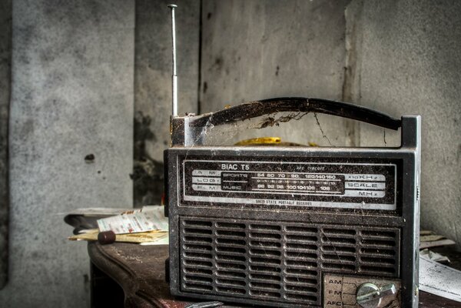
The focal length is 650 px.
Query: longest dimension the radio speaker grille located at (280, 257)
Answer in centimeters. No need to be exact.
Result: My estimate is 19 centimeters.
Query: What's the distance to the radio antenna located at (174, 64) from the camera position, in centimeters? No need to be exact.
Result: About 62 centimeters from the camera.
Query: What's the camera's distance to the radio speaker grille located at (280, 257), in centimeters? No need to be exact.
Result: Looks like 57 centimeters.
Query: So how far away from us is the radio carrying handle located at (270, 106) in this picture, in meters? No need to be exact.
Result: Close to 0.61 meters.
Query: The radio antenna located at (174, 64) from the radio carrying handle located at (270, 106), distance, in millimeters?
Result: About 102 millimeters.
